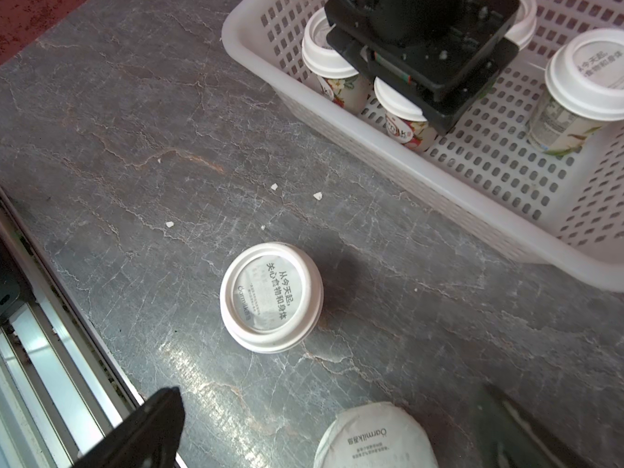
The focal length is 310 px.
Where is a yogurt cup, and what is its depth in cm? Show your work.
Pixel: (603, 73)
Opposite edges: (564, 46), (608, 123)
Apparent size = √((608 - 564)² + (123 - 46)²) = 89 px
Real size ≈ 6.3 cm
Distance from the camera = focal length × real size / apparent size = 310 × 6.3 / 89 = 21.9 cm
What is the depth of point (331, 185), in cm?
32.1
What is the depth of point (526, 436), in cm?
7.1
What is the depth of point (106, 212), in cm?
34.3
